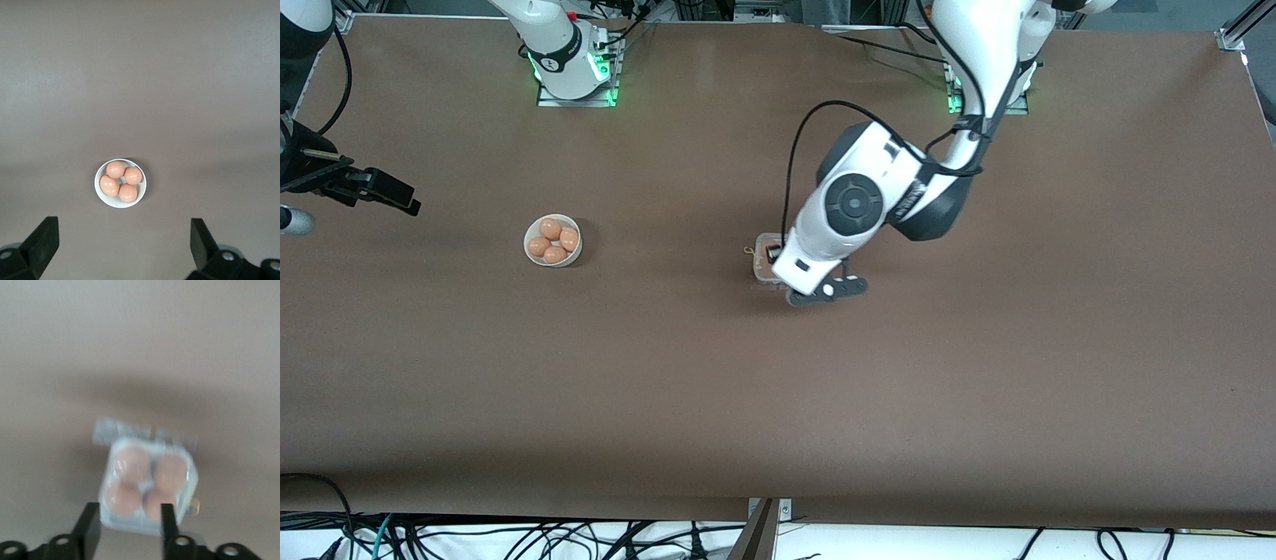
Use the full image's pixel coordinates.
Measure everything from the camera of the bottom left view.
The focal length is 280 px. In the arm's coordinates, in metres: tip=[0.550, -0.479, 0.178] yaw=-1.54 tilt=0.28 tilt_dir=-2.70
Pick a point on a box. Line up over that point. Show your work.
Box: pixel (146, 487)
Where the gripper would land: (120, 415)
Offset right in the image: about 0.026 m
Offset up in the image: about -0.080 m
Image right, in the arm's axes = (cos(yaw), sin(yaw)) = (cos(-1.54), sin(-1.54)) = (0.031, -1.000)
Image up, in the arm's axes = (-sin(yaw), cos(yaw)) = (1.000, 0.031)
Move = offset right * image right + offset up * image up = 0.026 * (0.031, -1.000) + (-0.080) * (1.000, 0.031) = (-0.079, -0.028) m
New position = tip + move = (0.550, -0.479) + (-0.079, -0.028) = (0.471, -0.507) m
Distance to move = sqrt((-0.079)^2 + (-0.028)^2) = 0.084 m
Already lined up (within 0.02 m)? 0.084 >= 0.02, so no
